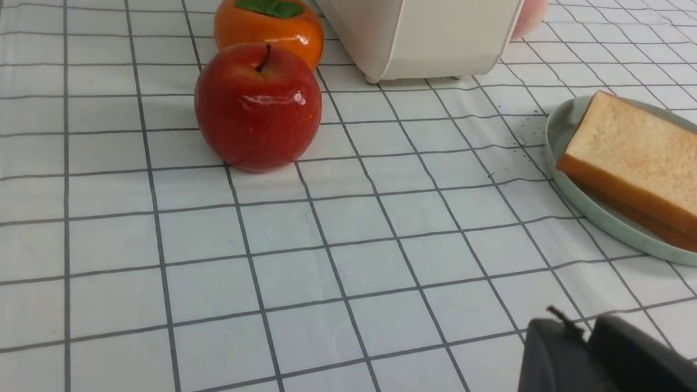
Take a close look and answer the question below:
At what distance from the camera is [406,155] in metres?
0.448

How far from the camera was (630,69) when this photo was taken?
63.2 centimetres

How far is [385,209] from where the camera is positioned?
1.316ft

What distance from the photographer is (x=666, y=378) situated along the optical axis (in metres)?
0.092

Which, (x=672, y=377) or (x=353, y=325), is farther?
(x=353, y=325)

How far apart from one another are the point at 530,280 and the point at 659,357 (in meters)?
0.289

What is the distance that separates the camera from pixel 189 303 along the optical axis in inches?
12.48

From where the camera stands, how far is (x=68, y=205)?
349 mm

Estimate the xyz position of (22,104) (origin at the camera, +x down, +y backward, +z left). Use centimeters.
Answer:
(-6.1, -40.3, 21.9)

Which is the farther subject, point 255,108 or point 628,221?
point 628,221

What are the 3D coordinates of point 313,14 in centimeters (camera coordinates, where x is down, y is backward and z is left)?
(-14.1, -46.6, 2.7)

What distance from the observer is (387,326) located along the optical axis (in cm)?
33.2

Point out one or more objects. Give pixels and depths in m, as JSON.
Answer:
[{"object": "persimmon", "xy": [269, 20], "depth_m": 0.431}, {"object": "apple", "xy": [258, 107], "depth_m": 0.356}]

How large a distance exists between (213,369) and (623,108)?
38.0cm

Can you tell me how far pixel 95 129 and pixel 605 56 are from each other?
514 millimetres

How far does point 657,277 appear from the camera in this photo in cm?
40.7

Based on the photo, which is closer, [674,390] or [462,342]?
[674,390]

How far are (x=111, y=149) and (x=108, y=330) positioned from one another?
140mm
